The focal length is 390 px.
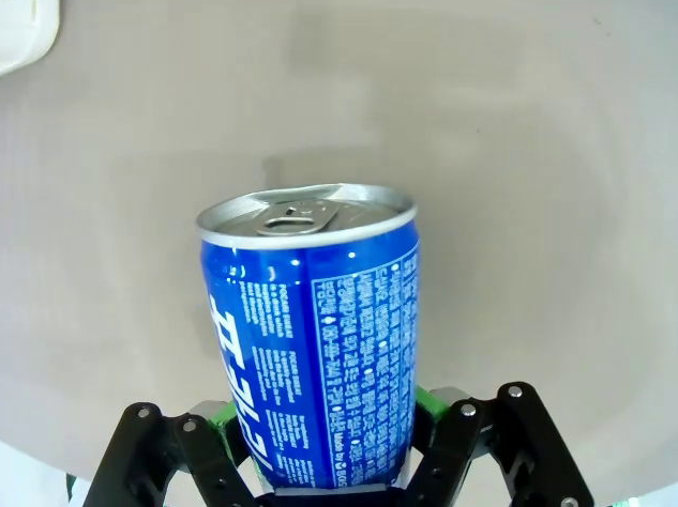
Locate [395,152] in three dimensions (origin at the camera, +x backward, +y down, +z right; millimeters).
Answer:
(-130, -35, 20)

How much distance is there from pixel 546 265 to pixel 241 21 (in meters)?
0.15

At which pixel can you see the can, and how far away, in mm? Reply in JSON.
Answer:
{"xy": [317, 349], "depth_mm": 77}

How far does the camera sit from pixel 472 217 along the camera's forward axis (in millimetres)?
137

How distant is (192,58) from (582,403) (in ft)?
0.82

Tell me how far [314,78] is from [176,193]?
0.225ft

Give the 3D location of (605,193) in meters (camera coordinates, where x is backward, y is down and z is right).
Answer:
(-0.128, -0.024, 0.106)

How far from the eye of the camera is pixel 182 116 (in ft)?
0.42

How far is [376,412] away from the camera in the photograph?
86 millimetres

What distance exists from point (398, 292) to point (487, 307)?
0.09 m

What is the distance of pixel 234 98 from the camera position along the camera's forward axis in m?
0.12

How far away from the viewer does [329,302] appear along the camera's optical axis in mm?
74

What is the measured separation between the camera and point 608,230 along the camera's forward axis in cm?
13.4

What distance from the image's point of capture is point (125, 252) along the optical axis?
0.15m

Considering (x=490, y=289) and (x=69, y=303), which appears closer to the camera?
(x=490, y=289)

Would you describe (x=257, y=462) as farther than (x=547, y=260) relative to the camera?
No

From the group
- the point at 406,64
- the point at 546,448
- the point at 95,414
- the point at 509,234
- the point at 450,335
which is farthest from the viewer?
the point at 95,414

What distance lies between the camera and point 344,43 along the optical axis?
11.5 cm
